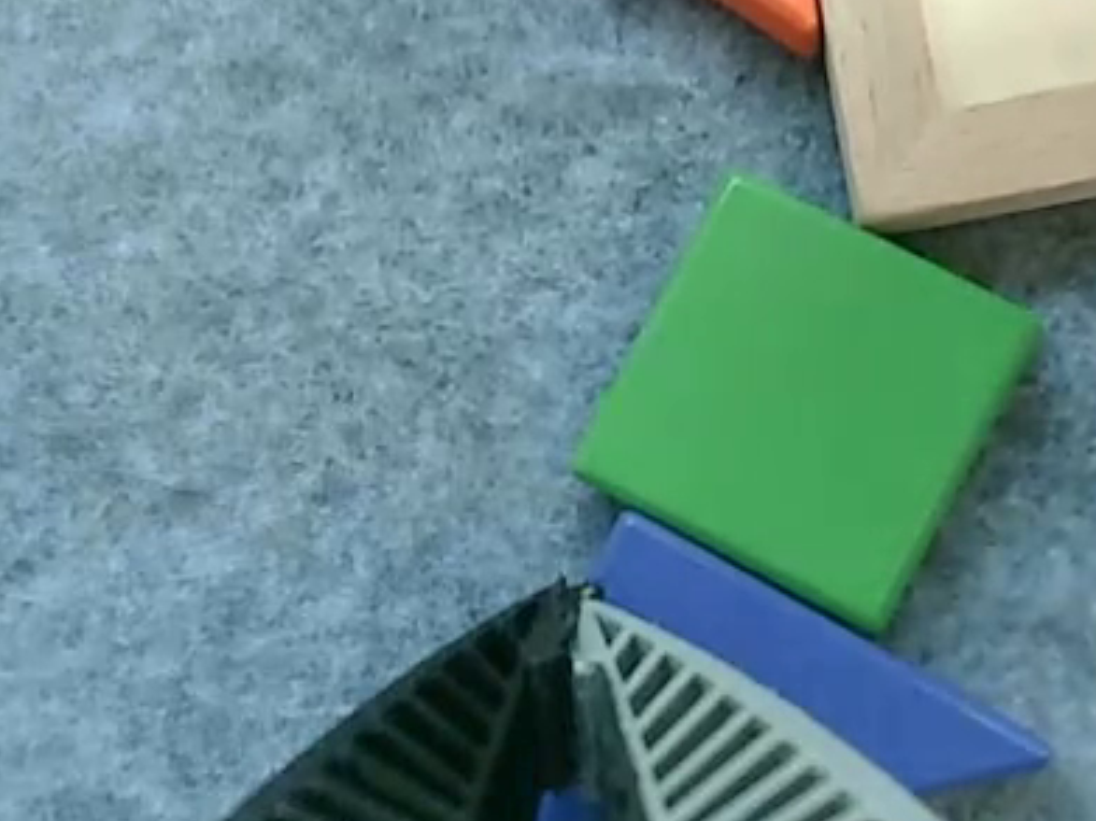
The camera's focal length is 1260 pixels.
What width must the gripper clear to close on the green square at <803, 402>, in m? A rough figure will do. 0.03 m
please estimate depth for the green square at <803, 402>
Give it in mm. 125 mm
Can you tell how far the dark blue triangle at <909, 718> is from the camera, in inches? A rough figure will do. 5 in
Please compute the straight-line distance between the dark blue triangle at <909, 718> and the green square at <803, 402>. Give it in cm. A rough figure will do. 3 cm
